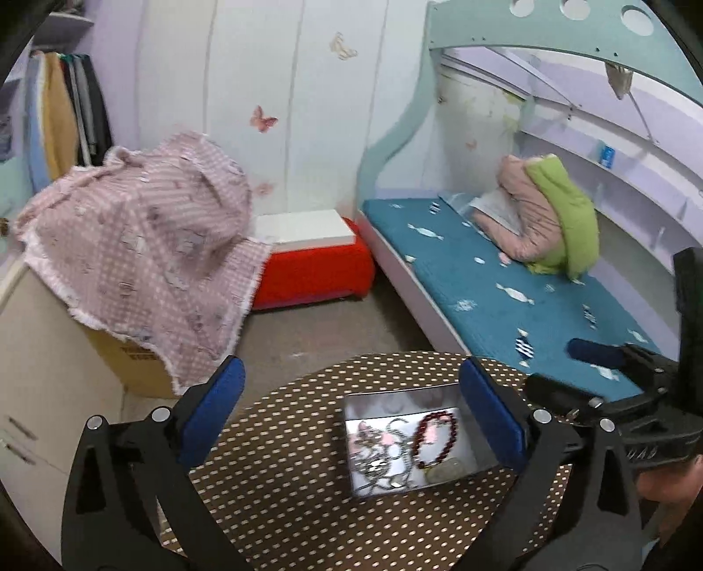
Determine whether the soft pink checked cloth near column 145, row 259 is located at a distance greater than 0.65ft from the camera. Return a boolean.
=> True
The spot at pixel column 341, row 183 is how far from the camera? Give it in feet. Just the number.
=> 4.5
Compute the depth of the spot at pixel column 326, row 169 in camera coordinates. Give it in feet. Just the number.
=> 4.2
